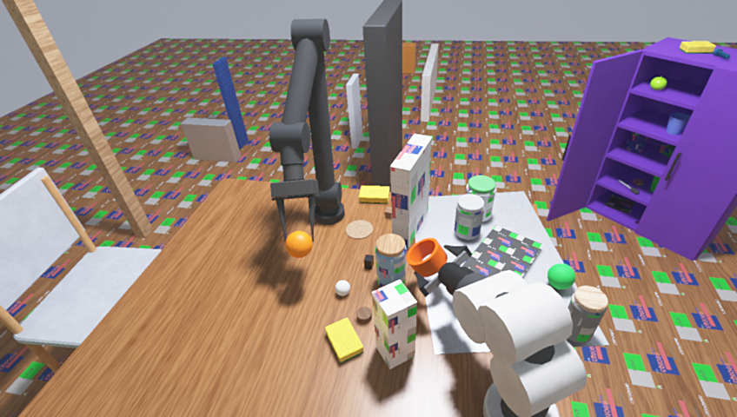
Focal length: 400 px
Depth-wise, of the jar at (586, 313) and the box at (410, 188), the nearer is the jar.
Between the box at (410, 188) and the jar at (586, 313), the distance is 50 centimeters.
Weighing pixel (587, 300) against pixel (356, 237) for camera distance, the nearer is pixel (587, 300).
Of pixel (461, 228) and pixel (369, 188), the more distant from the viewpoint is pixel (369, 188).
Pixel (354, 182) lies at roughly 271 centimeters from the camera.
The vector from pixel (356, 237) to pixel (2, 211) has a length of 113 centimeters.
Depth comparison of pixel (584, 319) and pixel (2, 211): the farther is pixel (2, 211).
